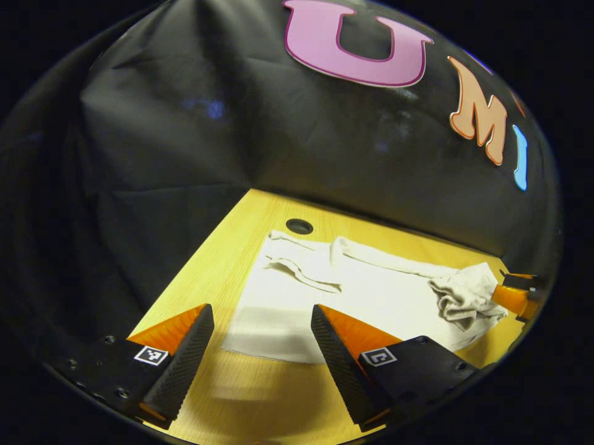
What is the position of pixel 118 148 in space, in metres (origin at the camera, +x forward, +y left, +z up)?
(0.273, 0.383, 0.194)

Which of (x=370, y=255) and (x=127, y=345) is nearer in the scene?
(x=127, y=345)

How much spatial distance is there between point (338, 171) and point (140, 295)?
652 millimetres

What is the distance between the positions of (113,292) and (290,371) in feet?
1.724

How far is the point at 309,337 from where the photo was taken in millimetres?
185

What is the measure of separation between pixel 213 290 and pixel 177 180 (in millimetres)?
310

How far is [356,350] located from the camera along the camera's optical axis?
0.084 m

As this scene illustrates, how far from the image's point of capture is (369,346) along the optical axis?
8.6 cm

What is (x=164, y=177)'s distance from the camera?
1.178 ft

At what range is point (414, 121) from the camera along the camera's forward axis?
313 mm

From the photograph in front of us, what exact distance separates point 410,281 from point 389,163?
0.279 meters

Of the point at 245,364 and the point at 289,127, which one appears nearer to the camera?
the point at 245,364

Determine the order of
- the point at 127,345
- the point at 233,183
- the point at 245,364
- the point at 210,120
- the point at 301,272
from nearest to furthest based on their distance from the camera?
the point at 127,345 → the point at 245,364 → the point at 301,272 → the point at 210,120 → the point at 233,183

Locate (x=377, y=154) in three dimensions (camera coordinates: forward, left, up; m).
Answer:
(0.382, -0.180, 0.164)

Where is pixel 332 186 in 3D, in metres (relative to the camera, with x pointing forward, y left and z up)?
(0.446, -0.084, 0.094)

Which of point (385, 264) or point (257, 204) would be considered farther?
point (257, 204)

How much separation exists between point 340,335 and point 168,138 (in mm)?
460

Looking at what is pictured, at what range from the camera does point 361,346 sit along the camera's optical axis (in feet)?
0.285

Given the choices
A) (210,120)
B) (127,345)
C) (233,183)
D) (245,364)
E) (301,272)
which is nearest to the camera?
(127,345)

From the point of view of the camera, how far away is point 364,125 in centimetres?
34.5

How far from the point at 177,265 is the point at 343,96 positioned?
2.047ft

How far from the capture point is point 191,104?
0.972ft

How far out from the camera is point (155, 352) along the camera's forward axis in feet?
0.183
